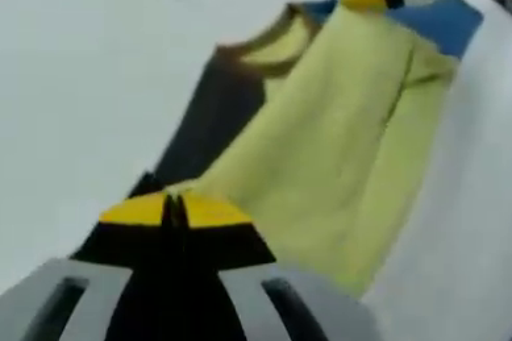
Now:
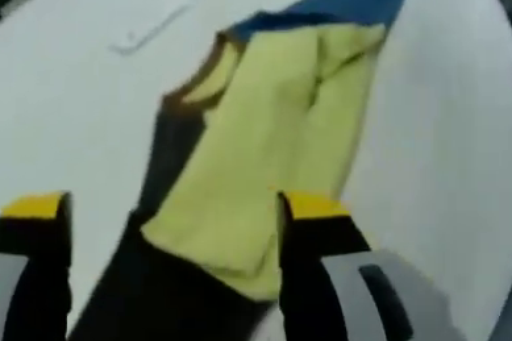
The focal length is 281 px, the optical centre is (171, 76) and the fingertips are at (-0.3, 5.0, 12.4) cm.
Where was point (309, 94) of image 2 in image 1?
[393, 97]
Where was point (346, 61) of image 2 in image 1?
[423, 78]
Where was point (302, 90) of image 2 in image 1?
[386, 90]
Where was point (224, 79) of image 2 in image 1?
[293, 51]
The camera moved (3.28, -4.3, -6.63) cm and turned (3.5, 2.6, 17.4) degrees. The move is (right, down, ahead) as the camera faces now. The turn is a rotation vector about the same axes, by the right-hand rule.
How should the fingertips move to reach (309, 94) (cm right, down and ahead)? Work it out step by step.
Same point in image 1: (393, 97)
Lens distortion: too large to triangulate
Estimated depth ≈ 25.9 cm
Right of the camera ≈ 14.0 cm
Down from the camera ≈ 1.7 cm
Offset = (right, down, depth) - fingertips = (14.0, 1.7, 25.9) - (-0.3, 5.0, 12.4) = (14.3, -3.3, 13.5) cm
Is that point where the fingertips would close? no
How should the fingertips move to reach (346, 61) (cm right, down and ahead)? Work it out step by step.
Same point in image 1: (423, 78)
Lens distortion: too large to triangulate
Estimated depth ≈ 27.0 cm
Right of the camera ≈ 19.7 cm
Down from the camera ≈ -1.8 cm
Offset = (right, down, depth) - fingertips = (19.7, -1.8, 27.0) - (-0.3, 5.0, 12.4) = (20.0, -6.8, 14.6) cm
Is that point where the fingertips would close? no
